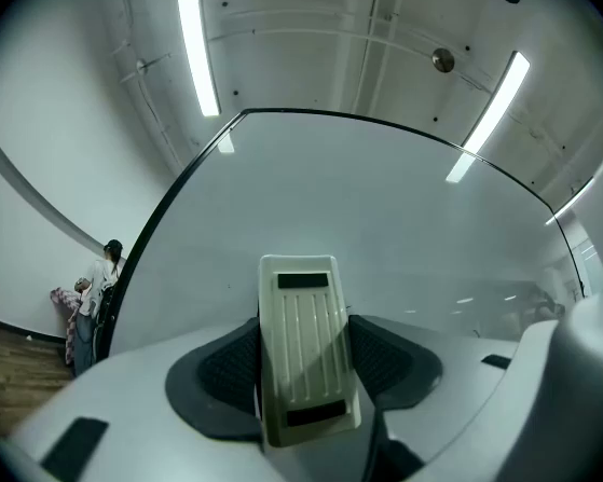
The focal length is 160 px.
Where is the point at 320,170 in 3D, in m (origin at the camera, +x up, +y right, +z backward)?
(0.094, 0.026, -0.206)

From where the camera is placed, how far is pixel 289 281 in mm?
96

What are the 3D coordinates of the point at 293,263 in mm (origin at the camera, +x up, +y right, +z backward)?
(-14, -5, -100)

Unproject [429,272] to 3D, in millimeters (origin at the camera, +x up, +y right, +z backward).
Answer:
(-32, 131, -139)

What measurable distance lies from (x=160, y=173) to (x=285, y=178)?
2.932 metres

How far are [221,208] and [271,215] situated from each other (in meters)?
0.060

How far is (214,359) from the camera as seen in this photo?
0.052m

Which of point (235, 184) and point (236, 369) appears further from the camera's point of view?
point (235, 184)

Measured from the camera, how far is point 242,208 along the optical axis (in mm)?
173

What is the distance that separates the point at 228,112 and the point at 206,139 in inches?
21.43

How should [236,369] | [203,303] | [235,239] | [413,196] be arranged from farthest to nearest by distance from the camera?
[413,196], [235,239], [203,303], [236,369]

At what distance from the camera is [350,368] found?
0.261 ft

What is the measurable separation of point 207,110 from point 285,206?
1772 mm

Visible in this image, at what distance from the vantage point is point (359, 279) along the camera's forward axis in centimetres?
13.6

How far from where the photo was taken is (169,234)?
0.154 metres

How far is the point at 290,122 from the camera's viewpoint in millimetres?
284

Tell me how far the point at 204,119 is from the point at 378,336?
2.600 meters

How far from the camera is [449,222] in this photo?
0.172m

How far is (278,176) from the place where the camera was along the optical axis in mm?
199

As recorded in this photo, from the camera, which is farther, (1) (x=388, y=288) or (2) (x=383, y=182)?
(2) (x=383, y=182)

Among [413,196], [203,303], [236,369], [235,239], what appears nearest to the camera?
[236,369]

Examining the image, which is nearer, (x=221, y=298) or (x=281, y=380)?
(x=281, y=380)

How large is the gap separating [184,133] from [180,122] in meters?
0.182
